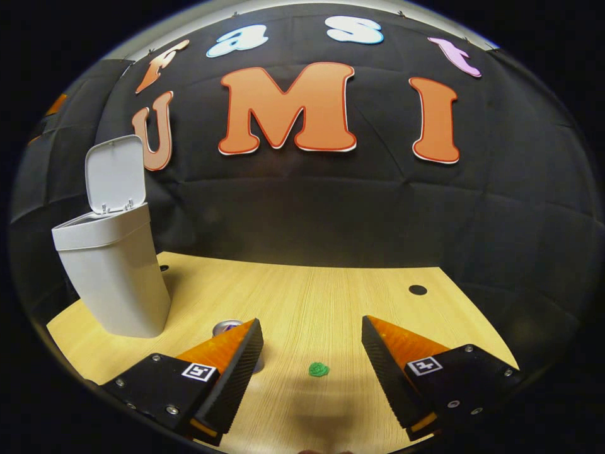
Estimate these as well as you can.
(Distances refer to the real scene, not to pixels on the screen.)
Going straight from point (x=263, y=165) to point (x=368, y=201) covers twelve inches.
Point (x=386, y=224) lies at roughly twenty-one inches from the camera.
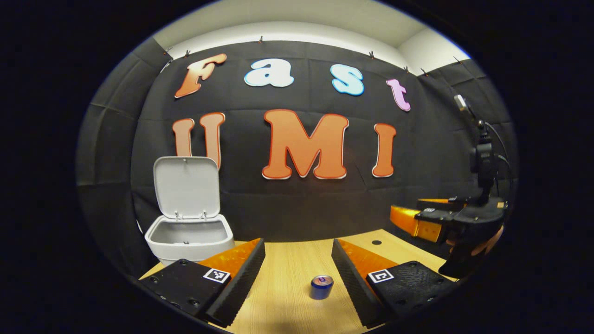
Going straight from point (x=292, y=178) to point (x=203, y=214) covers sixteen inches.
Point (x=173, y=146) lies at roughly twenty-three inches from the camera.
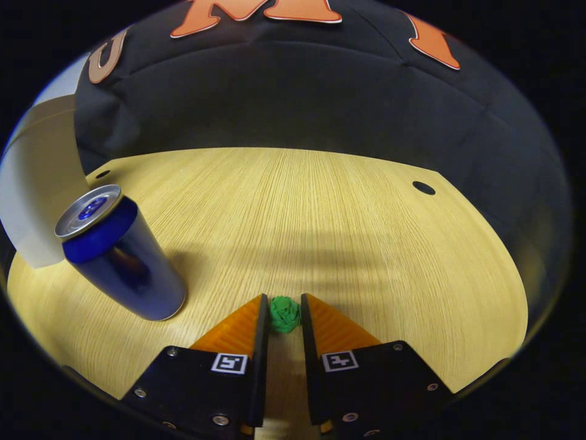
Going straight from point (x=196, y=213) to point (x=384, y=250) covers nine inches.
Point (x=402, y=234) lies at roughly nine inches from the camera.
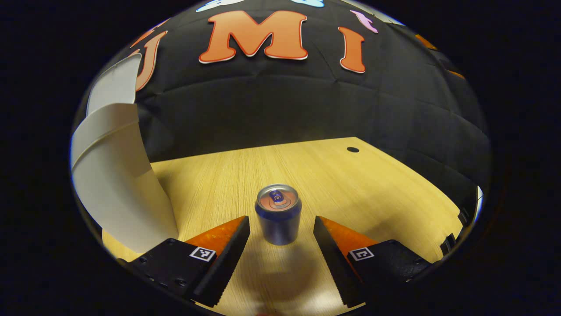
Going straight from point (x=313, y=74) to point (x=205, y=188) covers twenty-three inches.
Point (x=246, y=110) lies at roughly nineteen inches from the camera.
